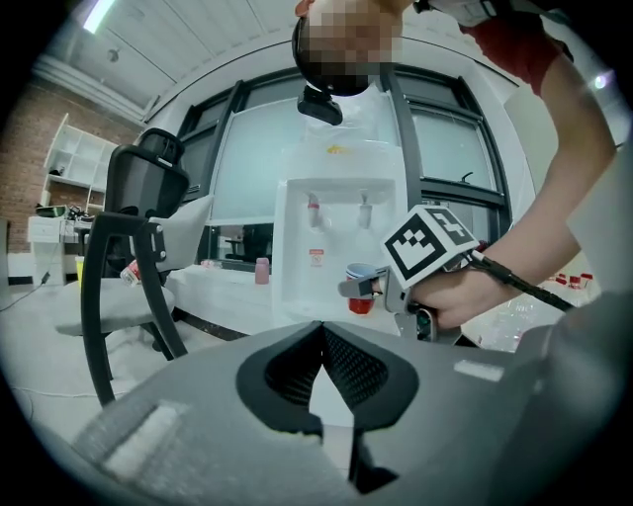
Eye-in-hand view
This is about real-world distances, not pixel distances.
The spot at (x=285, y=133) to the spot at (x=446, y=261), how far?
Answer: Approximately 143.3 cm.
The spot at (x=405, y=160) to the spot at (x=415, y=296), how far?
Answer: Approximately 105.6 cm.
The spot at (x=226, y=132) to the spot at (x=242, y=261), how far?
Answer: Approximately 134.2 cm.
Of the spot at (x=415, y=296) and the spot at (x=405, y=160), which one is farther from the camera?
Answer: The spot at (x=405, y=160).
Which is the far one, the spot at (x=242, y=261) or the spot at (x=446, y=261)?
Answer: The spot at (x=242, y=261).
